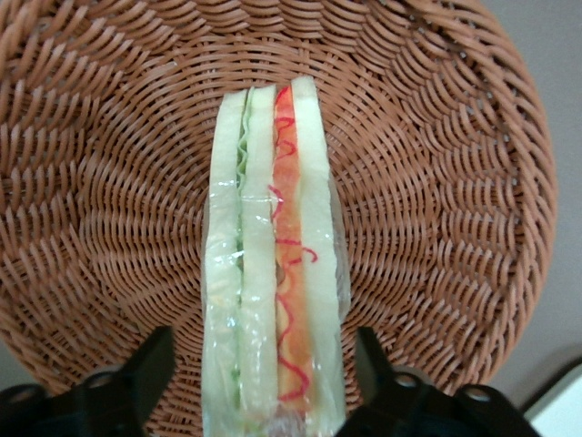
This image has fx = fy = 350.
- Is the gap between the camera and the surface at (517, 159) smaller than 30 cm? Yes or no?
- Yes.
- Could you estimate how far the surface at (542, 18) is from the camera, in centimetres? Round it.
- 19 cm, roughly.
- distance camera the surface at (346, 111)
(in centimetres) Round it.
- I'd say 19 cm.
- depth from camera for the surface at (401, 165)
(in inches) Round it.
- About 8 in.
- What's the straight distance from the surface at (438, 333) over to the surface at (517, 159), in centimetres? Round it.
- Approximately 11 cm.
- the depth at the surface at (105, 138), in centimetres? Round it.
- Looks like 20 cm.
